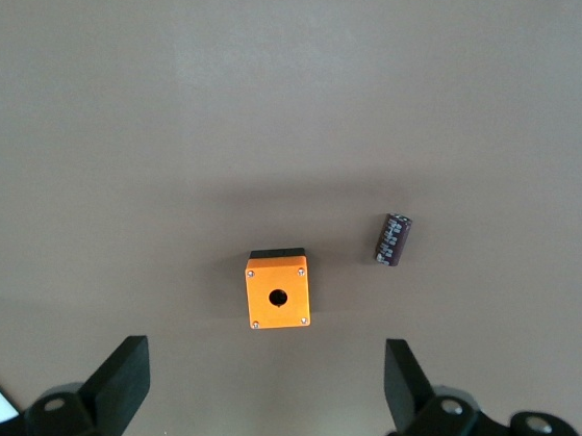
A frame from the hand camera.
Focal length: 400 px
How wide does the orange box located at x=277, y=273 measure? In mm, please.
Around 71 millimetres, I'd say.

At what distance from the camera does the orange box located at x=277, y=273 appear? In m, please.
Estimated at 0.468 metres.

